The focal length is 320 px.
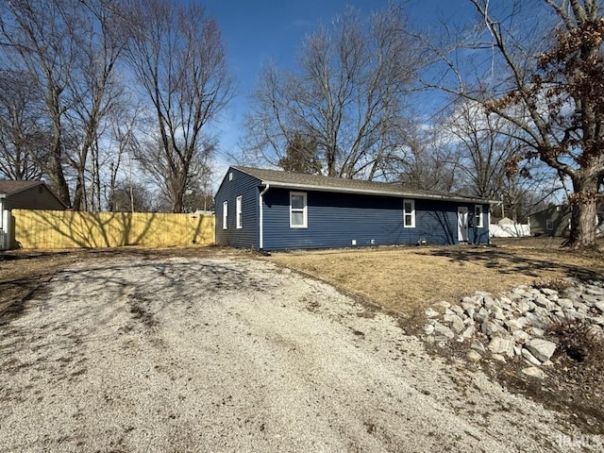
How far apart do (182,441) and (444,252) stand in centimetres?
1052

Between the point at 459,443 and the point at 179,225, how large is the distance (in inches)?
703

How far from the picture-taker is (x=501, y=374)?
3.30 meters

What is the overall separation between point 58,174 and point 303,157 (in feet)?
54.2

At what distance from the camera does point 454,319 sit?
14.6 feet

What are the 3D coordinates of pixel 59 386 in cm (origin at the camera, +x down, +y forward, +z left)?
(133, 262, 201)

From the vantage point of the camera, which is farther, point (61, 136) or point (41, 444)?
point (61, 136)

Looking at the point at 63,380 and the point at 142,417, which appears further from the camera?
the point at 63,380

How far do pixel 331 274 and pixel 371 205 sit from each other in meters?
7.24

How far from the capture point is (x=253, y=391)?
107 inches

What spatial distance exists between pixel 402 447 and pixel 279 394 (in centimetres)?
103

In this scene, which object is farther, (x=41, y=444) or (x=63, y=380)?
(x=63, y=380)

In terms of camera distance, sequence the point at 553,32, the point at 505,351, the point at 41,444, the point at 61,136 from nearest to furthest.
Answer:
the point at 41,444 < the point at 505,351 < the point at 553,32 < the point at 61,136

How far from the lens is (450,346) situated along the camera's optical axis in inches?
151

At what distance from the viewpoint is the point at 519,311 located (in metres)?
4.86

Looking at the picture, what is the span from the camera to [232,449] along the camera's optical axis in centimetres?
203

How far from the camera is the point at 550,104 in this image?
22.4 ft

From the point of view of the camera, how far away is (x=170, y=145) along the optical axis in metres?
23.9

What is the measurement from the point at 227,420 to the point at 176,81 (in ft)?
76.6

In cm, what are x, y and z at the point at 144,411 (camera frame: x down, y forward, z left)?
(138, 236, 118)

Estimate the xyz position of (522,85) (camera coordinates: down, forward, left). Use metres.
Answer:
(-4.10, 9.18, -6.41)

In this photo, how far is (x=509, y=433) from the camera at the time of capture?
236cm

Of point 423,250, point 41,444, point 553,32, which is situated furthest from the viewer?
point 423,250
